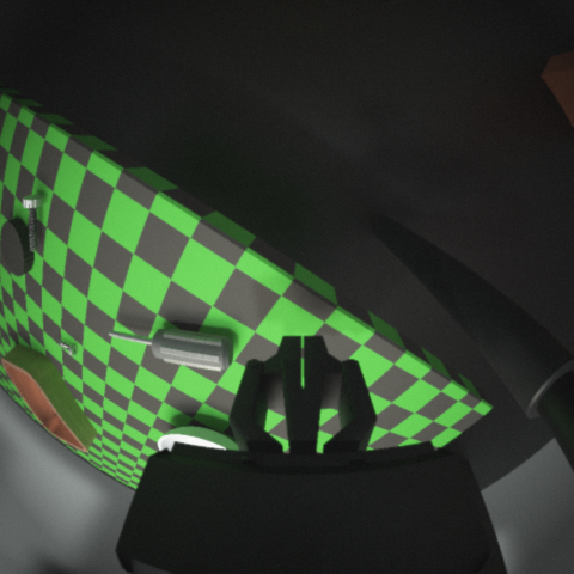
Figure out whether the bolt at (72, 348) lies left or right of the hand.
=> Left
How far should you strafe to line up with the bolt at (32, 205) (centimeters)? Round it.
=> 20 centimeters left
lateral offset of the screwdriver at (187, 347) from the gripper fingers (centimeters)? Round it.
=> 7 centimeters left
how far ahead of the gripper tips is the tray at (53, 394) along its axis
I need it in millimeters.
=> 11 millimeters
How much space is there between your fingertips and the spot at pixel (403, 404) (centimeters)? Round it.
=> 12 centimeters
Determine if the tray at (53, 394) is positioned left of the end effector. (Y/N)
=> Y
